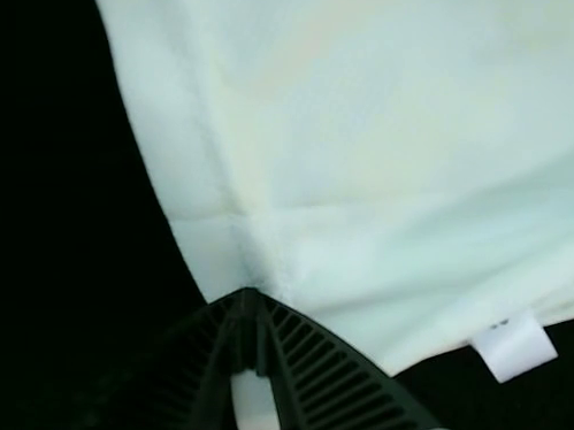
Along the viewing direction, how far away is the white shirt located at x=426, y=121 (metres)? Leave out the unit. 0.138
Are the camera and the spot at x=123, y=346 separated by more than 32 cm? nope
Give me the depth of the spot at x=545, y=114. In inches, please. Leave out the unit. 5.6
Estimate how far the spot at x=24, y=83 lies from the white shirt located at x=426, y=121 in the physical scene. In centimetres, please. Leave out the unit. 9.8
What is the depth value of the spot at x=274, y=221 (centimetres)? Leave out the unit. 13.8
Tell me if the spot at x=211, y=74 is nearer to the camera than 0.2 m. yep
